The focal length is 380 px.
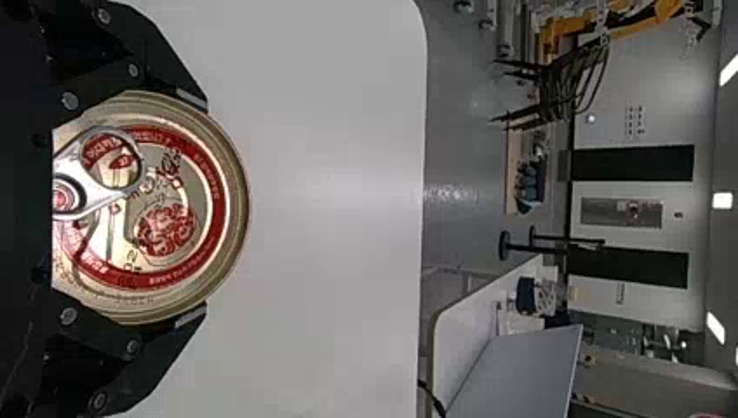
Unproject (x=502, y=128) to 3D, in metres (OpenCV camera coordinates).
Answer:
(1.433, -0.861, 4.062)

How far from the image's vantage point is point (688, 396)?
594.6 cm

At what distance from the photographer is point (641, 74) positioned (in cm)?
771.9

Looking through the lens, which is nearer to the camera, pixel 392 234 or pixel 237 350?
pixel 237 350

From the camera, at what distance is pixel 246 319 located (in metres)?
0.199

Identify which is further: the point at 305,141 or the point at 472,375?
the point at 472,375

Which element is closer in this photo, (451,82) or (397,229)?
(397,229)

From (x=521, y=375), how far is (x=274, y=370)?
29.53 inches

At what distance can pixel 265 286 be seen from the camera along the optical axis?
0.211 meters

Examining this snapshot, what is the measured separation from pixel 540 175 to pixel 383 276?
16.344 ft

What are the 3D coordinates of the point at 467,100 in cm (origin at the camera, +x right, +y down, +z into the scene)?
(83.3, -91.7, 320.3)

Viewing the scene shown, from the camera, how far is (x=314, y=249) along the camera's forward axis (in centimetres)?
24.5

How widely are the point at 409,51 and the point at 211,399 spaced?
31.3 centimetres

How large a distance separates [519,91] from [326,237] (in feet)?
16.279

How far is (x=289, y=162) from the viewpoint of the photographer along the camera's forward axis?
226 mm

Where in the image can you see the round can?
[195, 249]

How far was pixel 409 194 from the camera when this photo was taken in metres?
0.359

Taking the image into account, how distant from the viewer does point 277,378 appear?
0.720 feet
